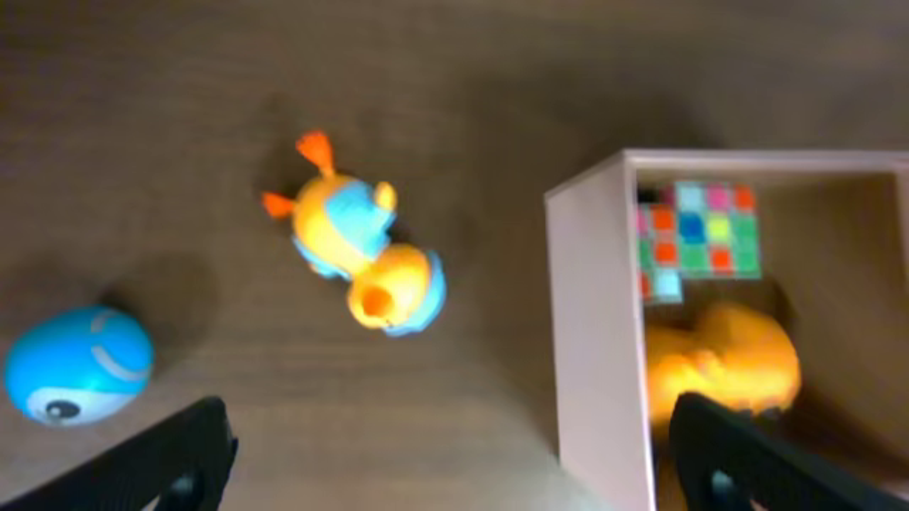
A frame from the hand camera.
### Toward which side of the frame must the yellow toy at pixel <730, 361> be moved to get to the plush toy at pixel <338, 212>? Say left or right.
left

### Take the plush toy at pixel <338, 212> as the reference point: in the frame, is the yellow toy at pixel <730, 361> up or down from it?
down

